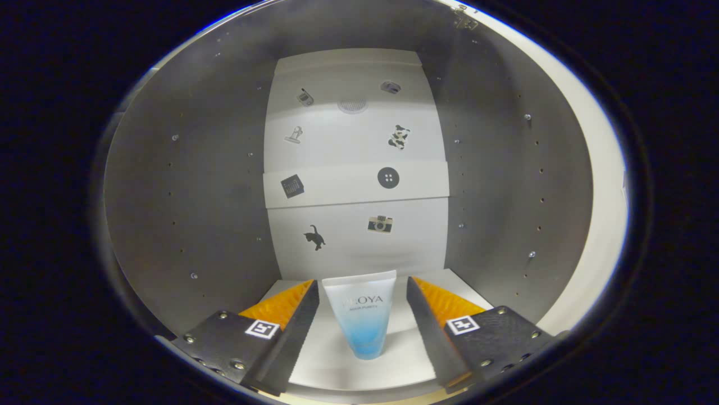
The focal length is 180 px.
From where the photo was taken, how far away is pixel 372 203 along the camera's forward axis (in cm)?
32.6

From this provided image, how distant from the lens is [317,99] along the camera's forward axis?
301 millimetres

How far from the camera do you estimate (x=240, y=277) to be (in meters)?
0.203

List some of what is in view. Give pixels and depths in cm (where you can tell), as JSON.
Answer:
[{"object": "white-to-blue plastic squeeze tube", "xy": [361, 318], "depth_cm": 11.6}, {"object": "white cabinet shelf", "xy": [337, 368]}, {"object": "square black-and-white coded marker", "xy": [262, 329], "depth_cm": 6.0}]

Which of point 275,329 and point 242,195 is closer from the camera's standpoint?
point 275,329

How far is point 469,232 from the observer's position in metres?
0.258

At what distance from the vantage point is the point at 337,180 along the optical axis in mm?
319

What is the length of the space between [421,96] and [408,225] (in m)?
0.313

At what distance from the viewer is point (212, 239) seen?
164 mm

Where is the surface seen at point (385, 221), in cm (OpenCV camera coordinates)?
(3.7, 2.5, 33.0)

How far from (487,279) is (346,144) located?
346 millimetres

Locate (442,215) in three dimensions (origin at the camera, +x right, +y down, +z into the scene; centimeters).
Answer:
(15.1, 1.2, 33.3)

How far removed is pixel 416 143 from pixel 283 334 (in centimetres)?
36.0

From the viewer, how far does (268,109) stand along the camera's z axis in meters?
0.295

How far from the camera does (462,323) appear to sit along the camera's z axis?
6.4cm

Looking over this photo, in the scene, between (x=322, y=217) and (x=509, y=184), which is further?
(x=322, y=217)

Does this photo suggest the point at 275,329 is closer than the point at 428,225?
Yes

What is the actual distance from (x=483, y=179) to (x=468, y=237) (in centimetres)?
11.1
